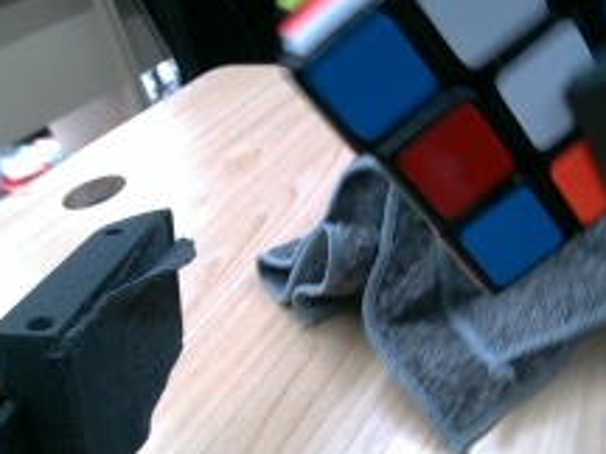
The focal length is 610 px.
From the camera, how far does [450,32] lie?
0.243 ft

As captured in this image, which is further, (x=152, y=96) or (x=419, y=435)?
(x=152, y=96)

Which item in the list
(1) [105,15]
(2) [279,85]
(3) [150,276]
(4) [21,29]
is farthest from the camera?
(1) [105,15]

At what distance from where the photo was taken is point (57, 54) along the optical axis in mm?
1758

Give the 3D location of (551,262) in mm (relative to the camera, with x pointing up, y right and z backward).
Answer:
(-15, 108, -258)

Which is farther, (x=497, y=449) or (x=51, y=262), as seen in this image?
(x=51, y=262)

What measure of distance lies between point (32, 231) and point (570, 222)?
0.424 meters

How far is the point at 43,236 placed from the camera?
430mm

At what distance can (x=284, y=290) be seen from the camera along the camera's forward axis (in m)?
0.302

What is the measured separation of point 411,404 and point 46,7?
5.840 feet

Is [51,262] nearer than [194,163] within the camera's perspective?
Yes

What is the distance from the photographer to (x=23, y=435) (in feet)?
0.279

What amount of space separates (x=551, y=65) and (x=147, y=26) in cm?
202.0

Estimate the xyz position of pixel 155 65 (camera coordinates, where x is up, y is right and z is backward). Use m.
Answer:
(0.517, -0.469, -1.996)

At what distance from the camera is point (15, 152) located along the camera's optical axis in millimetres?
2274

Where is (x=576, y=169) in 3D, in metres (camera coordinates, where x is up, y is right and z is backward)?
(0.008, 0.038, -0.081)

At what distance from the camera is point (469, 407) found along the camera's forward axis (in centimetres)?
21.8

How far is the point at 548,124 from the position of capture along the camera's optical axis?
7.9 cm

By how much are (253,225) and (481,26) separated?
308 millimetres

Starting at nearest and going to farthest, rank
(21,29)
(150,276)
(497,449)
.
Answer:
(150,276) → (497,449) → (21,29)

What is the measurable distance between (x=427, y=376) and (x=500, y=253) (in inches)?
5.77

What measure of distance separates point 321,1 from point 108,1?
1.935m

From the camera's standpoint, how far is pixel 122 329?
9.8 cm
